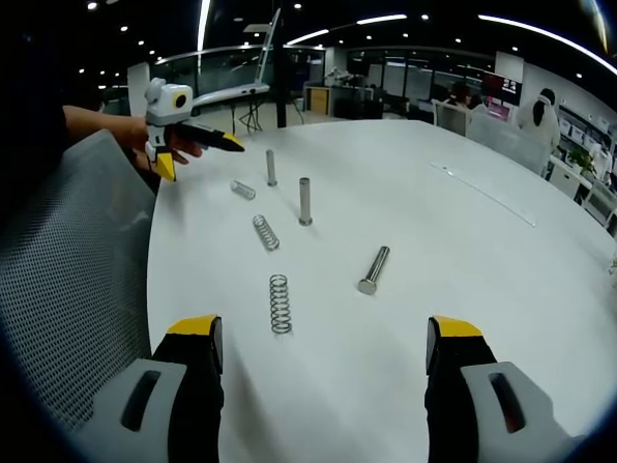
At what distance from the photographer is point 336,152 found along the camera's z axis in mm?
491

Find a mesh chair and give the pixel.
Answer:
[70, 250]

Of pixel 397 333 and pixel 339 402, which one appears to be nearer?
pixel 339 402

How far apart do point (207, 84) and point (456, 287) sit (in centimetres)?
596.9

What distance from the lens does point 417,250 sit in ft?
0.752

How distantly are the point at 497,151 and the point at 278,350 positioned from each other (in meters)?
1.212

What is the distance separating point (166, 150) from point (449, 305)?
0.390 metres

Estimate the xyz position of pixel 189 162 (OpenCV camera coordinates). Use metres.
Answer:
(-0.305, -0.176, 0.485)

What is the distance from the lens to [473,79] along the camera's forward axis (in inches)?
108.06

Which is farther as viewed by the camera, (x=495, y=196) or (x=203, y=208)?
(x=495, y=196)

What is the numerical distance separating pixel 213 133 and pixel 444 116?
2399 millimetres

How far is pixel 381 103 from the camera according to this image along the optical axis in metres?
4.010

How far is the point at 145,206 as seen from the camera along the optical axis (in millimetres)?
325

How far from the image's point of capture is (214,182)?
379 millimetres

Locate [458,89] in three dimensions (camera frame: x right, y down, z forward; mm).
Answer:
(1591, -1522, 1572)

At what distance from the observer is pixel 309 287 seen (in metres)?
0.196

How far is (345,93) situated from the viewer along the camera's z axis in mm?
4051

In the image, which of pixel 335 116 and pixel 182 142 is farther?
pixel 335 116
